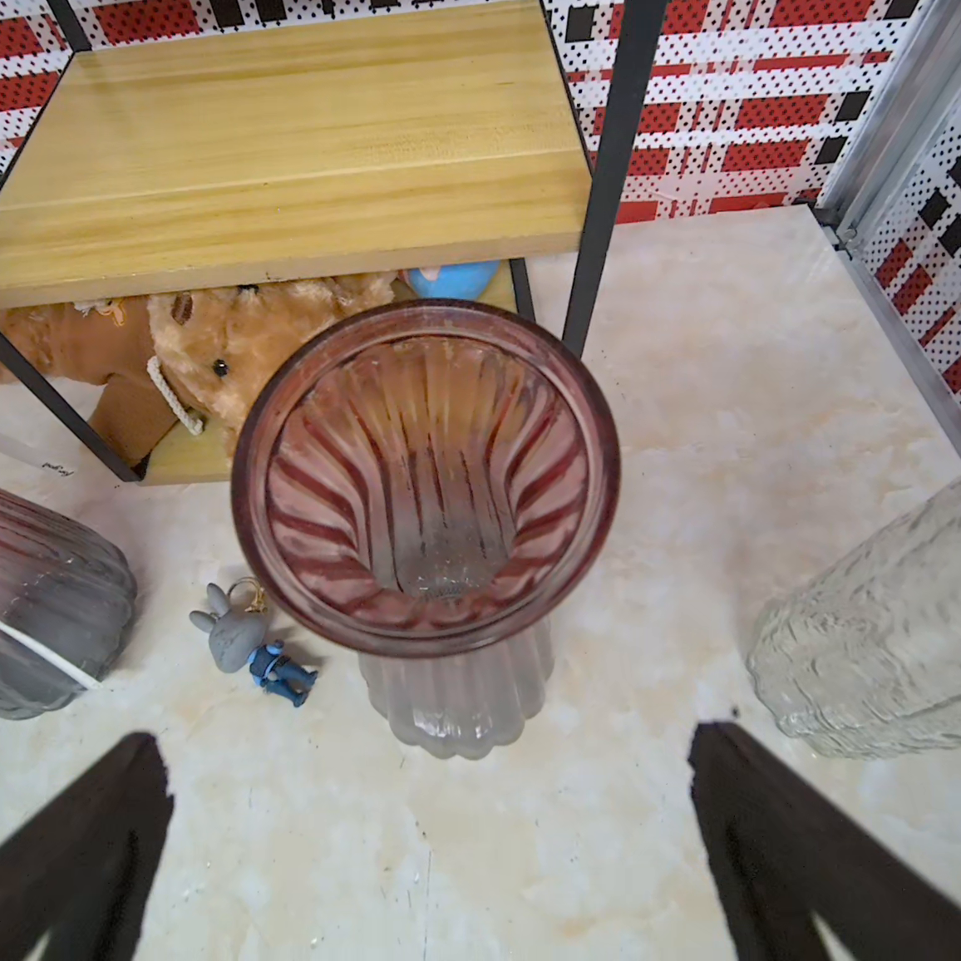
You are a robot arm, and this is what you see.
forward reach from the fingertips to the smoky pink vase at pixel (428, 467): 11.0 cm.
